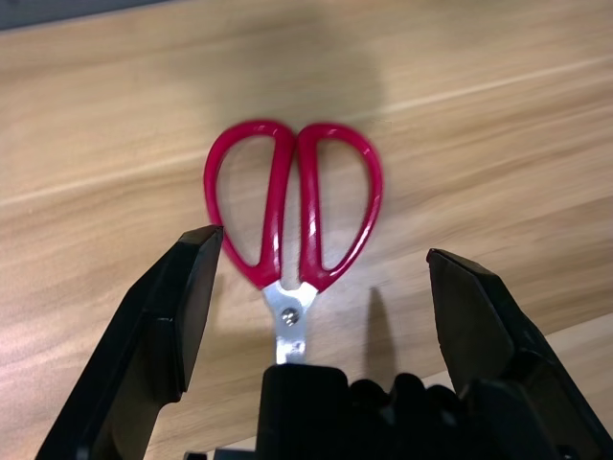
Seen from the camera, of the spot at pixel (475, 248) and the spot at pixel (170, 95) the further one is the spot at pixel (170, 95).
Measured in 3D, the distance from the spot at pixel (170, 95) to the spot at pixel (85, 244) is 10.1 centimetres.
The difference in camera distance, the red-handled scissors at (293, 225) minus the spot at pixel (583, 425), is 14.0 centimetres.
The scene depth at the spot at pixel (82, 161) is 22.3 centimetres.
Relative to the camera, the spot at pixel (85, 244) sits at a depth of 20.8 centimetres.
From the viewpoint of this photo, the spot at pixel (529, 80) is 22.5 centimetres away.
